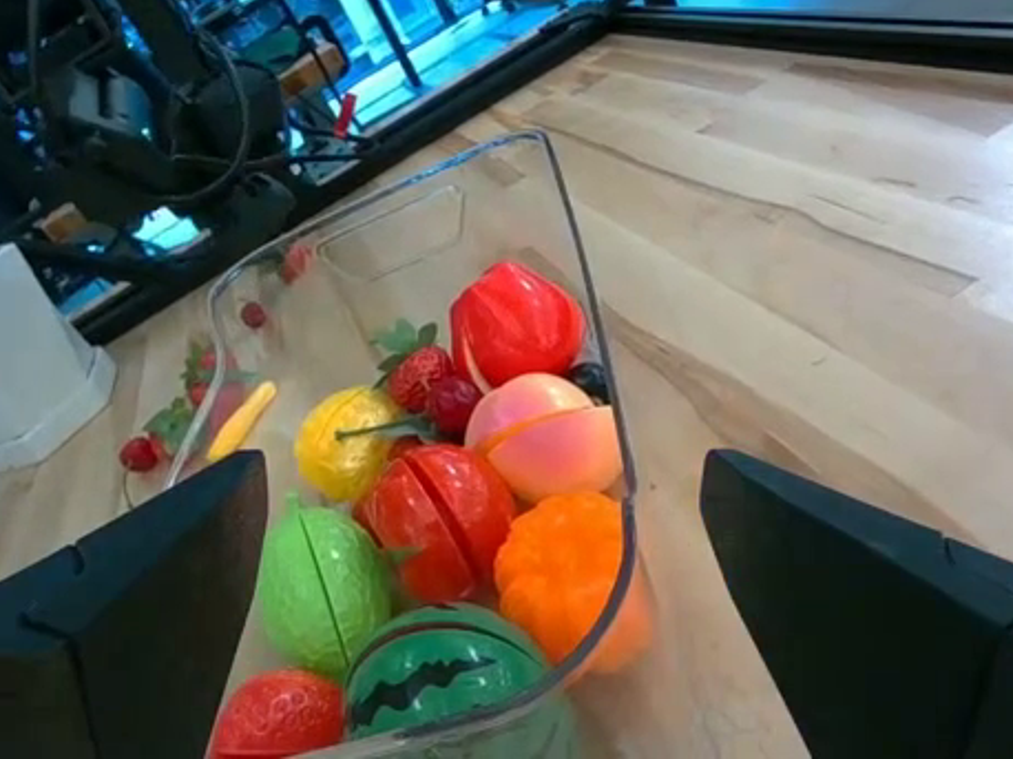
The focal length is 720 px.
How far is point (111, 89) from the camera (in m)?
0.420
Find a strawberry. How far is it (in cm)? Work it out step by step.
Location: (452, 397)
Endpoints: (437, 428), (462, 378)
Span in the image = sqrt((462 - 437)^2 + (428 - 378)^2) = 56 px
Physical span: about 2.3 cm
Distance from the camera = focal length * physical span / span in the image = 720 * 2.3 / 56 = 29.6 cm
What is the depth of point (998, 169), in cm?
31.0
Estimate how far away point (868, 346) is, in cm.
27.1
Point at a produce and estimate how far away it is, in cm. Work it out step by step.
Location: (324, 585)
Endpoints: (276, 647), (359, 530)
Span in the image = sqrt((359 - 276)^2 + (647 - 530)^2) = 143 px
Physical span: about 4.7 cm
Distance from the camera = focal length * physical span / span in the image = 720 * 4.7 / 143 = 23.7 cm
